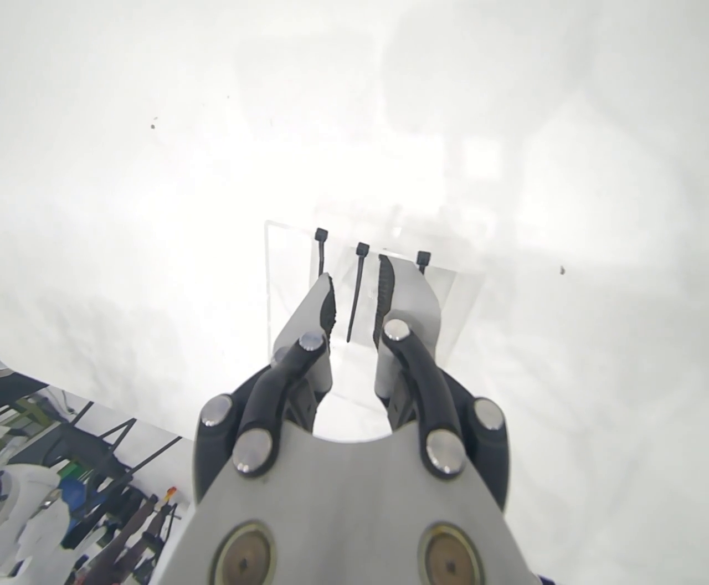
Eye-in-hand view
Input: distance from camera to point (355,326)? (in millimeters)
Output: The camera is 171 mm from point (355,326).
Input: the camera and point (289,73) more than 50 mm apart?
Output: yes
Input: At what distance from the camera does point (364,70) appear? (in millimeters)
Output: 107 mm.
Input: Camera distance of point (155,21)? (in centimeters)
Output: Somewhere near 12.3 cm.
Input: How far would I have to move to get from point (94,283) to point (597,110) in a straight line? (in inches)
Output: My estimate is 15.4 in.
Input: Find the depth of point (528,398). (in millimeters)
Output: Close to 156 mm.
